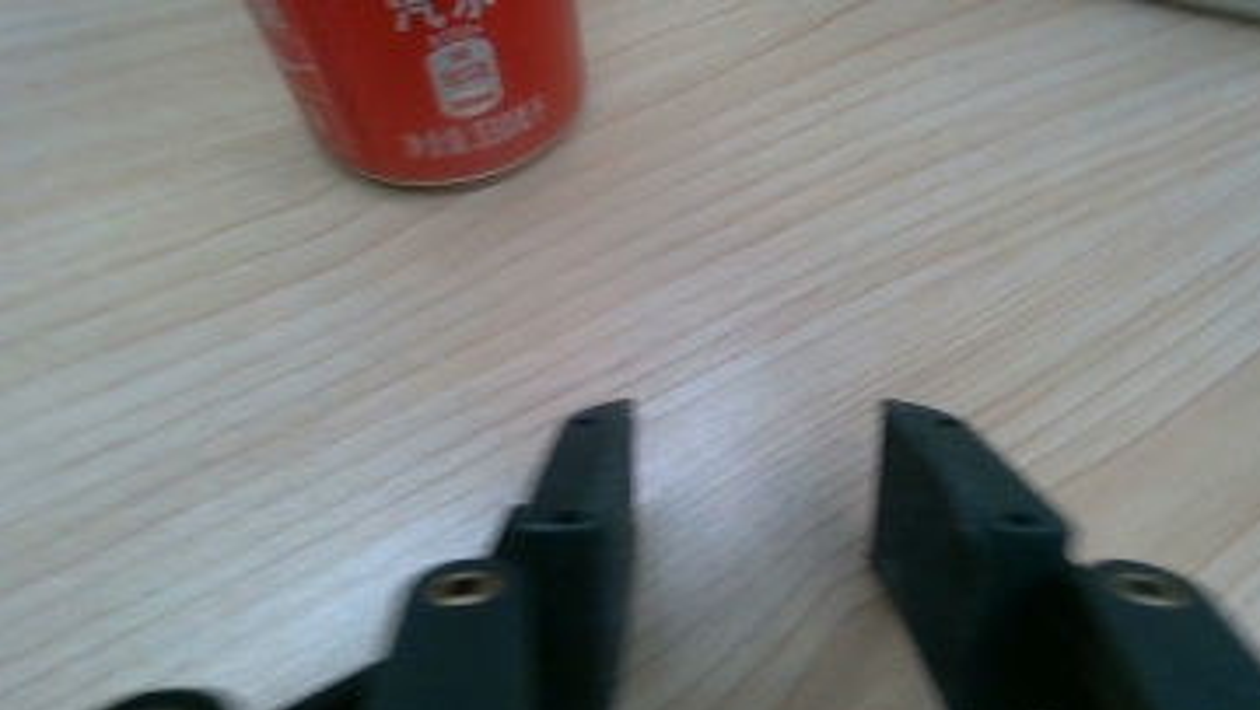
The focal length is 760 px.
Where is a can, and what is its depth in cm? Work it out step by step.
Position in the image: (418, 82)
Opposite edges: (295, 94), (582, 94)
Size in pixels = 582 − 295 = 287 px
True size ≈ 5.1 cm
Distance from the camera = focal length × true size ÷ size in pixels = 760 × 5.1 ÷ 287 = 13.5 cm
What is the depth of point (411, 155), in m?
0.136
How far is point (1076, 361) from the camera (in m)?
0.129
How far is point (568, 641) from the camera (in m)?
0.074
